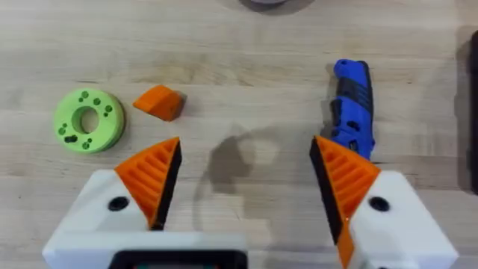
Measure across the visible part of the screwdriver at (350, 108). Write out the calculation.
True span ≈ 5.1 cm
Endpoints: (331, 108), (372, 109)
Span in the image = √((372 - 331)² + (109 - 108)²) = 41 px
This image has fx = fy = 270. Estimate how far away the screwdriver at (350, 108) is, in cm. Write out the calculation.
Depth = focal length × true span / span in the image = 270 × 5.1 / 41 = 33.6 cm
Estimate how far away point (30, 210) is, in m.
0.376
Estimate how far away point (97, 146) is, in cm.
36.2
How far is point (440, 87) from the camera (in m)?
0.384
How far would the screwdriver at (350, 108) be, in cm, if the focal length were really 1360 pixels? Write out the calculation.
Depth = focal length × true span / span in the image = 1360 × 5.1 / 41 = 169.2 cm
